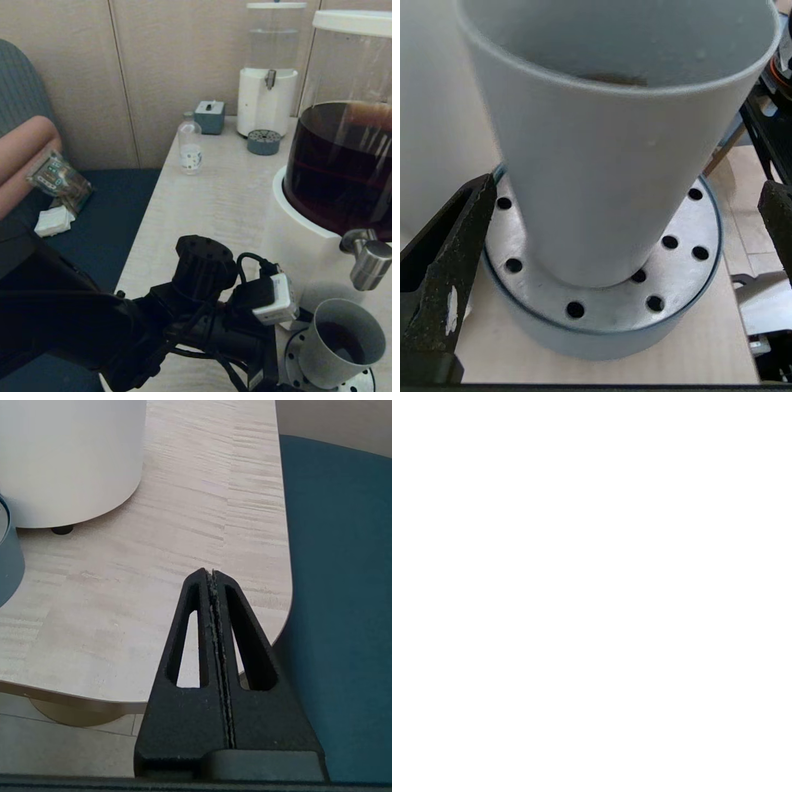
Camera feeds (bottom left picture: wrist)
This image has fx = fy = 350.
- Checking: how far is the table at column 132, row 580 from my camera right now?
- Around 28.6 centimeters.
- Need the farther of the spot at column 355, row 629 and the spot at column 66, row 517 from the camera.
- The spot at column 355, row 629.
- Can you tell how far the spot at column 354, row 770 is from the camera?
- Around 45.0 centimeters.
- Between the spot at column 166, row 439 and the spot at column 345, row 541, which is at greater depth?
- The spot at column 345, row 541.
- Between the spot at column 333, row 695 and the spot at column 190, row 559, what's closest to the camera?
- The spot at column 190, row 559.
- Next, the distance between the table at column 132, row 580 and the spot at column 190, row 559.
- Around 5.9 centimeters.
